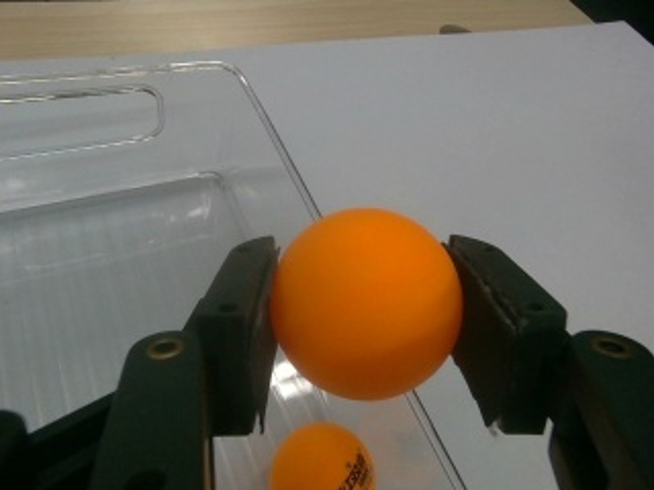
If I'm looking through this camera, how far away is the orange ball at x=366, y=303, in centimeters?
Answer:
7.7 cm
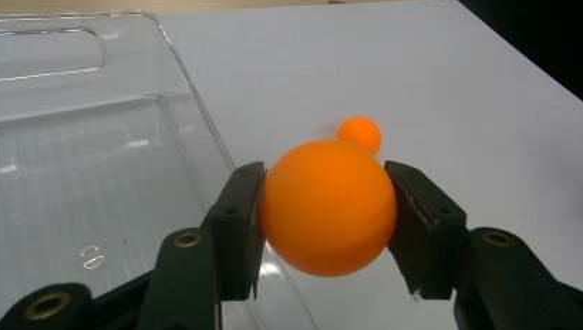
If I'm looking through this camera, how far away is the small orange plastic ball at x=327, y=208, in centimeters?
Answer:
6.9 cm
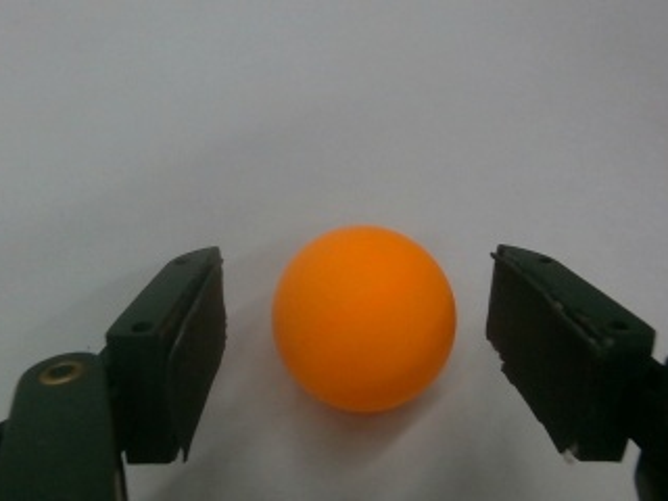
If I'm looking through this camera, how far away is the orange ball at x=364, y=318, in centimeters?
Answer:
8.6 cm
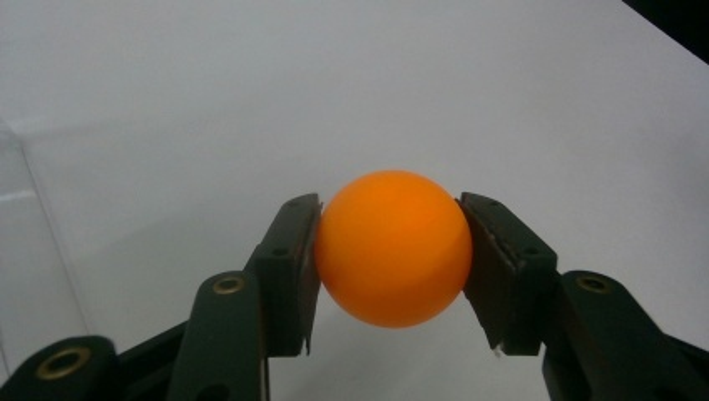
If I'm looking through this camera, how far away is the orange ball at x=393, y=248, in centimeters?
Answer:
7.7 cm
